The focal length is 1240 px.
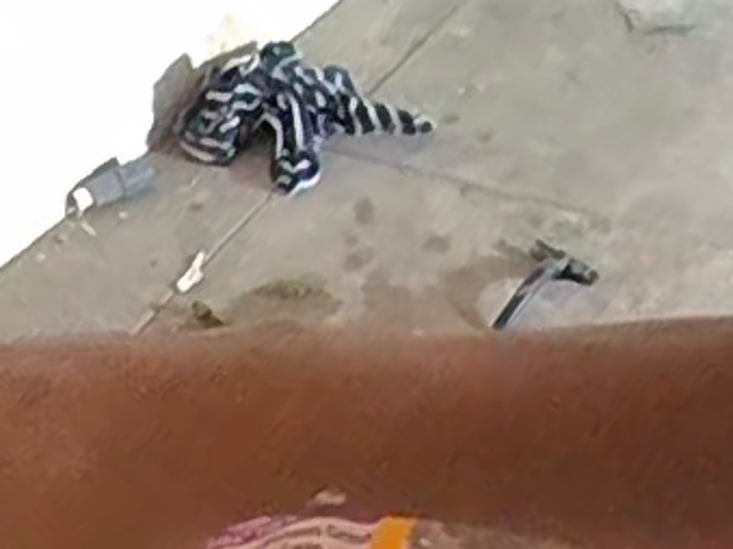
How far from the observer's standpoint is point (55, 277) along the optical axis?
3.923 ft

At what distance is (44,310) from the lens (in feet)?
3.777

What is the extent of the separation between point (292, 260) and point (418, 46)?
1.275ft

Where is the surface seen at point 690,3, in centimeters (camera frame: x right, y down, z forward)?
(40.2, -34.1, 159.1)

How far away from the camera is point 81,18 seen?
1.278 metres

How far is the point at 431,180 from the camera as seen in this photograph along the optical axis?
1275 millimetres

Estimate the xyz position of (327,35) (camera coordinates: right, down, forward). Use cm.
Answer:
(-5.0, -30.1, 155.3)

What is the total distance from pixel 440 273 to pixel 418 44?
39.9 centimetres

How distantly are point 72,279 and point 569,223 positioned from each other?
0.483 m

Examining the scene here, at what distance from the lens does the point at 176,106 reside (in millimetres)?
1351

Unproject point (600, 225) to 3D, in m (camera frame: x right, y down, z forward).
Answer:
(0.219, -0.047, 1.206)

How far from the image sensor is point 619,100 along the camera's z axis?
4.467 ft

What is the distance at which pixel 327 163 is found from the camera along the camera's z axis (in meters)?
1.309

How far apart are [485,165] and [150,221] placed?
352 mm

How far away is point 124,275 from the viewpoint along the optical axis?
3.876 ft

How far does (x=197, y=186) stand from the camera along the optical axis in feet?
4.208

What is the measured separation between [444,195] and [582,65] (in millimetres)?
311
